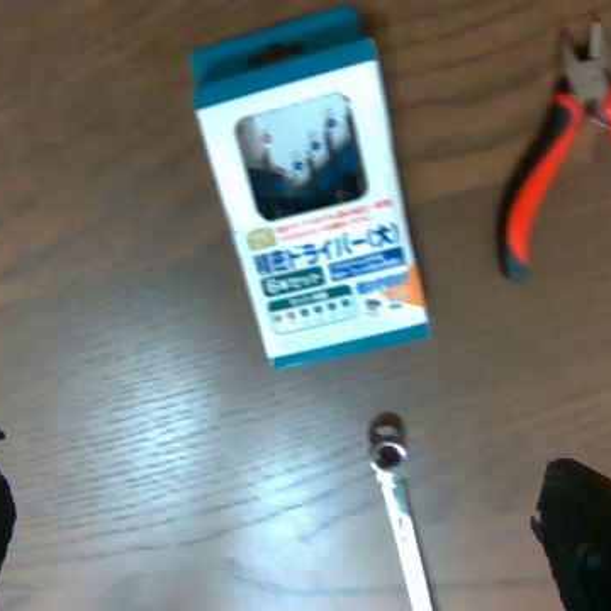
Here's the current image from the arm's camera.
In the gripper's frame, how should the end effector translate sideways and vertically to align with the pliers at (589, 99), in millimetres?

right by 134 millimetres, up by 54 millimetres

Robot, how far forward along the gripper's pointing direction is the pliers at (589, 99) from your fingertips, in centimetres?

~17.6 centimetres

